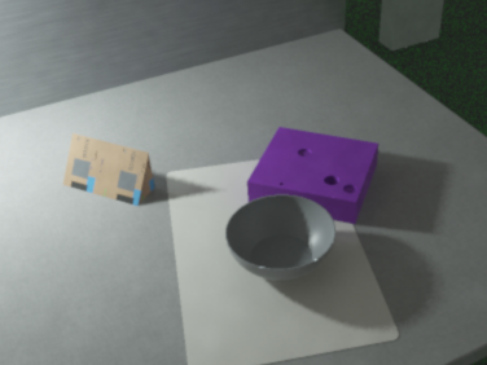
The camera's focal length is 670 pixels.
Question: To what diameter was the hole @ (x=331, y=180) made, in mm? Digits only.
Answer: 24

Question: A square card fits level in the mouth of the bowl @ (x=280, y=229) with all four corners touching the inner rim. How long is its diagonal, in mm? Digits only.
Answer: 150

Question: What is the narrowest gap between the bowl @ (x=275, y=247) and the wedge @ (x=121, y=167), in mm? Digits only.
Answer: 184

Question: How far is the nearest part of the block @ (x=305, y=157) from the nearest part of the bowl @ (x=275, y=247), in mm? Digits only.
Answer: 23

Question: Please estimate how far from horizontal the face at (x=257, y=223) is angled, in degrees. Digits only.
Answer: 52

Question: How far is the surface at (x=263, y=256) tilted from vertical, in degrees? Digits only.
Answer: 90

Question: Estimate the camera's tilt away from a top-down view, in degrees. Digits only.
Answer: 52

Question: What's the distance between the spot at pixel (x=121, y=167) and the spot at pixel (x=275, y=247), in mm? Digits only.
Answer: 288

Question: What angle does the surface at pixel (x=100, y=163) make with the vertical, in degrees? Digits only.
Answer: 36

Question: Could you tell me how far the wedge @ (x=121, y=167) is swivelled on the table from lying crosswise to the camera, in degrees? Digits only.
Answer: 26

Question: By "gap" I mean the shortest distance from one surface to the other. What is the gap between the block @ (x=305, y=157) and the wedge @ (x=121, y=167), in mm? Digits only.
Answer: 160

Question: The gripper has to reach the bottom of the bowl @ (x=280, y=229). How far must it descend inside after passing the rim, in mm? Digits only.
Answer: 50

